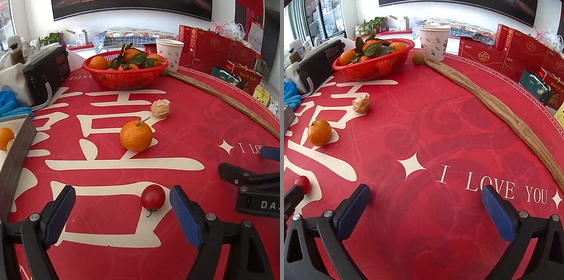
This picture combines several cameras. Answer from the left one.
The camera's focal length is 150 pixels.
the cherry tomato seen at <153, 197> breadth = 23 millimetres
